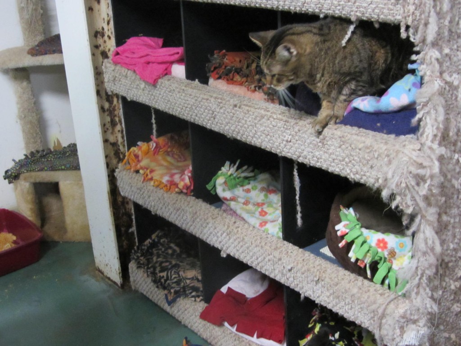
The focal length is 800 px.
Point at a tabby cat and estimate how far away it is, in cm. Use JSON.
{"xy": [333, 61], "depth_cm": 218.8}
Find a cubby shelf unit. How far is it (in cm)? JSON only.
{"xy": [268, 127], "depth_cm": 226.4}
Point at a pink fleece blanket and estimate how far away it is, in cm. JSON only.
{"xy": [148, 57], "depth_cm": 272.2}
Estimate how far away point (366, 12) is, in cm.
195.1
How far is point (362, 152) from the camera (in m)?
2.019
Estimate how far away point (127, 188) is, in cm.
295.6
